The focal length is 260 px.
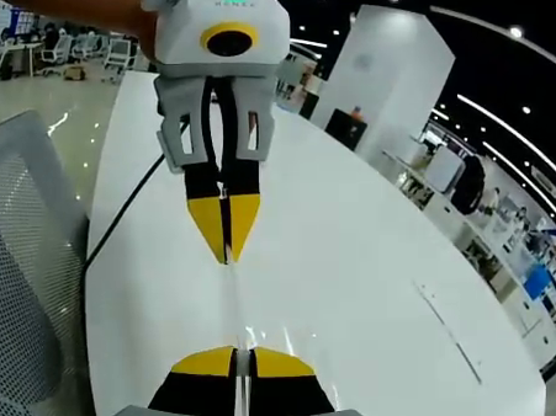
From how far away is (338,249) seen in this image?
47.6 centimetres

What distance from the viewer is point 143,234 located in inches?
11.70

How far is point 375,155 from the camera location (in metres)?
2.683

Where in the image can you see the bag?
[236,303]

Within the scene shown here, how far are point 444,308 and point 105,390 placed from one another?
62.7 centimetres

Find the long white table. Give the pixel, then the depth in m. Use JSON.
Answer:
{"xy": [376, 262], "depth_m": 0.500}

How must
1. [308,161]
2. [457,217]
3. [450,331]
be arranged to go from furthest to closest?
[457,217] > [308,161] > [450,331]

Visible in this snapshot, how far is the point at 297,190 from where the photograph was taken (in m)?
0.619

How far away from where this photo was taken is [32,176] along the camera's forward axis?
173 millimetres

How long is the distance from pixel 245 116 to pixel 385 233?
1.898 ft

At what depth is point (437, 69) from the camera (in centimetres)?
237.6

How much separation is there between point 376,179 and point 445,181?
4.749 feet

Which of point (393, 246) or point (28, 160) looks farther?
point (393, 246)

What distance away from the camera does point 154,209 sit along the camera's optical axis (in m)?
0.344

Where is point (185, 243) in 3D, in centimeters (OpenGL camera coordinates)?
(-11.9, -4.5, -31.9)

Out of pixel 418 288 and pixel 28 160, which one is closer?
pixel 28 160

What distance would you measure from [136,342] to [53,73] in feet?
18.921

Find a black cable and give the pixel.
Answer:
(122, 209)

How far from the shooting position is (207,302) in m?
0.261

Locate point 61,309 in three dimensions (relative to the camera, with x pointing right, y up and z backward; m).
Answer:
(-0.198, -0.094, -0.165)
